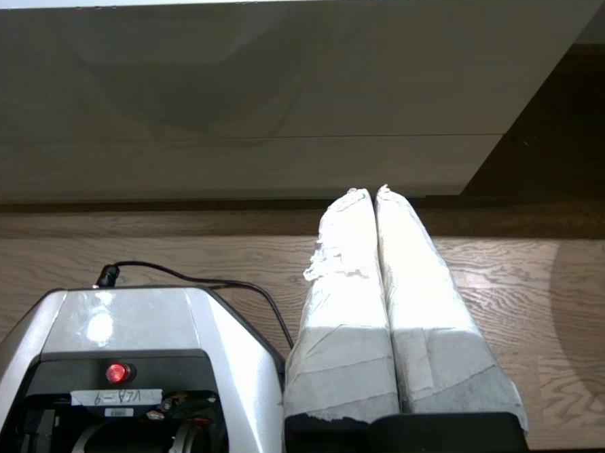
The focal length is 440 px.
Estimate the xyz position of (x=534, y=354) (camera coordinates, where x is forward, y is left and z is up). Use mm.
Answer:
(787, -439, -243)

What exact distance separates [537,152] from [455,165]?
0.341m

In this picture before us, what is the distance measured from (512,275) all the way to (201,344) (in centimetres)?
59.1

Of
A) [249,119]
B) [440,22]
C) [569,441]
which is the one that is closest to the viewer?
[440,22]

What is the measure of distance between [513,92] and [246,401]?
0.509m

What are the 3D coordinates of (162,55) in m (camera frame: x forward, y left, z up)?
(0.428, 0.131, 0.162)

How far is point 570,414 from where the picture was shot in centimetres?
77.3

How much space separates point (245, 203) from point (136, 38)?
545 mm

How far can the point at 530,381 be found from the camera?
78.1 cm

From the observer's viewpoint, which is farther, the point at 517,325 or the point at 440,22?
the point at 517,325

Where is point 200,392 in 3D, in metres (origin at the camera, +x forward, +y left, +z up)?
(0.616, 0.139, -0.233)

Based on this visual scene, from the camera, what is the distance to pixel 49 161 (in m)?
0.699

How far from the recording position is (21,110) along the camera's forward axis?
0.542 metres

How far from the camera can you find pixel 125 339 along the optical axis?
2.078 feet

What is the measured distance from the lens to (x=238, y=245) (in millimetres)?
914

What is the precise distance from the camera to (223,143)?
2.028 feet

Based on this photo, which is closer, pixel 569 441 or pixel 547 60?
pixel 547 60

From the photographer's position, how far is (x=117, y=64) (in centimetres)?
44.5

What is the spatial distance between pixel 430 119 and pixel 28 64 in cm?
43.4

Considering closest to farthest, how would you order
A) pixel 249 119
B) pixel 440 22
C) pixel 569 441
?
pixel 440 22
pixel 249 119
pixel 569 441

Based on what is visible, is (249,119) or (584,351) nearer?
(249,119)

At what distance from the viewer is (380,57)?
416 mm

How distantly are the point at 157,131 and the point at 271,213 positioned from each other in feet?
1.221
